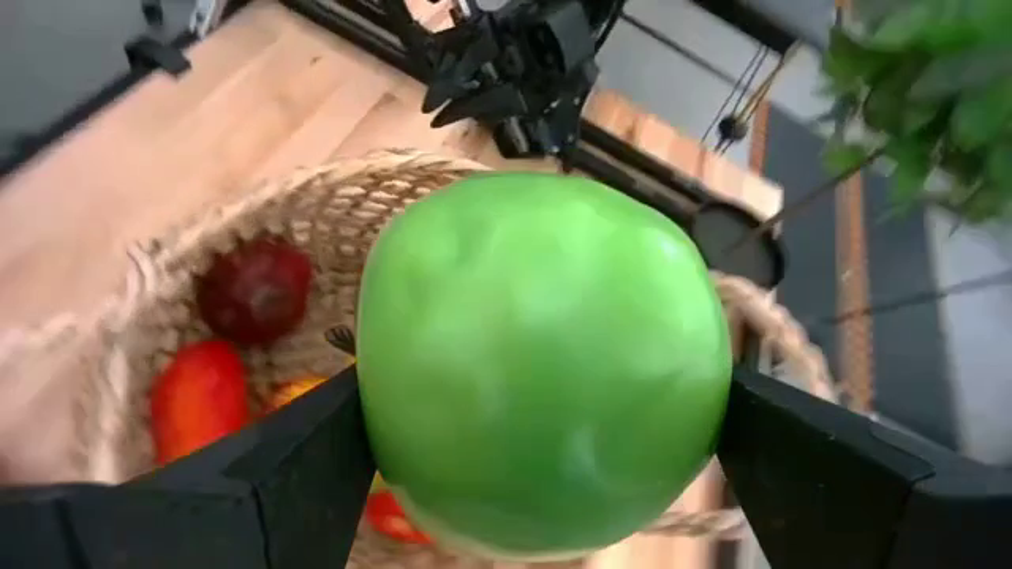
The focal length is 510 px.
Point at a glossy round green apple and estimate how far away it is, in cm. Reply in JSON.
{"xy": [546, 346], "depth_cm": 7.7}
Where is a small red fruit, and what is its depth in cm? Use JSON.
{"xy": [198, 392], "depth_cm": 34.1}
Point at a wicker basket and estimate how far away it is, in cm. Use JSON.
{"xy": [313, 204], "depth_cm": 40.2}
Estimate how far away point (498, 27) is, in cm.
42.1
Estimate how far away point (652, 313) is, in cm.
8.2
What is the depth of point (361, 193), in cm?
40.1
